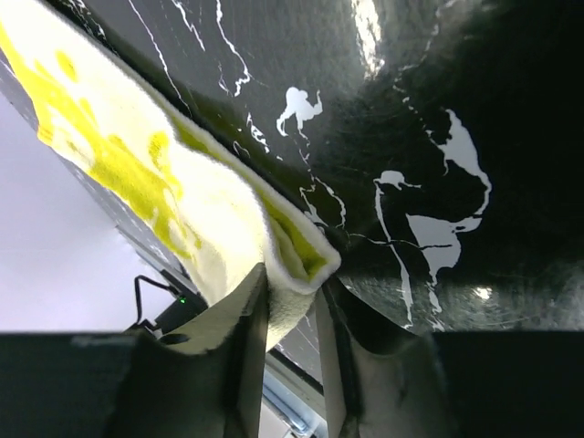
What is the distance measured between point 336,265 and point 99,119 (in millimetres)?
141

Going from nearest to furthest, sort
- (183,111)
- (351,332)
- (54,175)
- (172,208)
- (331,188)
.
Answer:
(351,332) → (331,188) → (183,111) → (172,208) → (54,175)

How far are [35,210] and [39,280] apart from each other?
0.483ft

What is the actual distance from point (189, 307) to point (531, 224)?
0.544 m

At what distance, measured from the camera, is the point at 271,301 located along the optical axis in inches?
5.33

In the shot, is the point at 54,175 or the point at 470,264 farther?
the point at 54,175

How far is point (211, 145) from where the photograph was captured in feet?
0.439

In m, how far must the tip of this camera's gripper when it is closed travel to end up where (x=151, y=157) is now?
0.083

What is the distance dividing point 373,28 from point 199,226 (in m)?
0.132

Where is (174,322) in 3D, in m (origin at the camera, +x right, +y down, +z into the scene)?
(-0.183, 0.151, 0.539)

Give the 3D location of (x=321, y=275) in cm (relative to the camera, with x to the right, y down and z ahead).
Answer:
(0.9, 1.8, 12.5)

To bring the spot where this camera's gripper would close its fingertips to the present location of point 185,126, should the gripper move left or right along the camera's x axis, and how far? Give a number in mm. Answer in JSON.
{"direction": "left", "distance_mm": 40}

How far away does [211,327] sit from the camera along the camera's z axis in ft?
0.267

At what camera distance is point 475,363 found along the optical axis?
3.2cm

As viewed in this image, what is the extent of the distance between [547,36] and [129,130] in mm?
159

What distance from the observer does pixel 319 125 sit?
9.1 centimetres

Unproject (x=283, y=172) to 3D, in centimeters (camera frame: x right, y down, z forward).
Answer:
(-0.4, -1.7, 11.9)

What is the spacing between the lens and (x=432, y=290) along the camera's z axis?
0.105 meters

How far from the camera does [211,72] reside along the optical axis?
10.8 centimetres

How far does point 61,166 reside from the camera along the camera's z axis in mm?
640

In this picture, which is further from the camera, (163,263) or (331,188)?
(163,263)

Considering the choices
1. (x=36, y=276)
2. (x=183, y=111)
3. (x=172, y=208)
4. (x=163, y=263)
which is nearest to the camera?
(x=183, y=111)

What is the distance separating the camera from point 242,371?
0.246 feet

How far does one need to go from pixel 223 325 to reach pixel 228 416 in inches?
0.83

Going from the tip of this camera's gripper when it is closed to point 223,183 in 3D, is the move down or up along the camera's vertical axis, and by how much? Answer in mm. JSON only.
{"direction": "up", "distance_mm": 34}

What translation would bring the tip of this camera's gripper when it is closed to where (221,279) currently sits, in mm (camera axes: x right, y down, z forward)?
(-40, 12, 49)

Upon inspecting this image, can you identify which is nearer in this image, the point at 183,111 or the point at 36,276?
the point at 183,111
